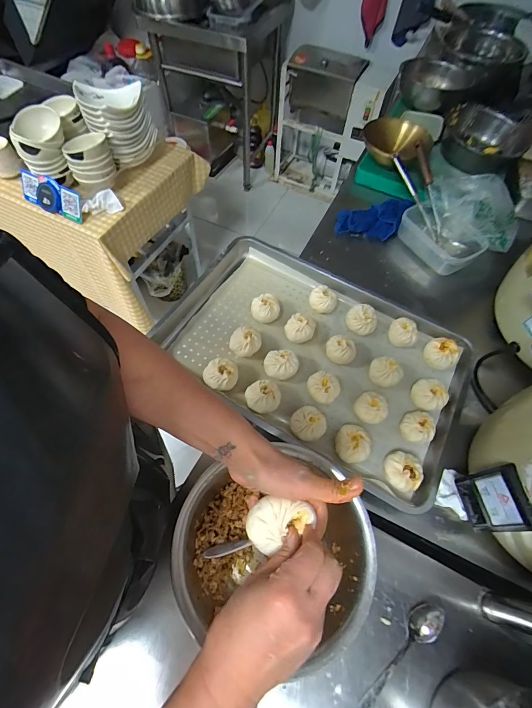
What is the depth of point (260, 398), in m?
0.595
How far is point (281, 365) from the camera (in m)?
0.636
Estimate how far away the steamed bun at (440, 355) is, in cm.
67.7
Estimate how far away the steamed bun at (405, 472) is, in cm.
56.6
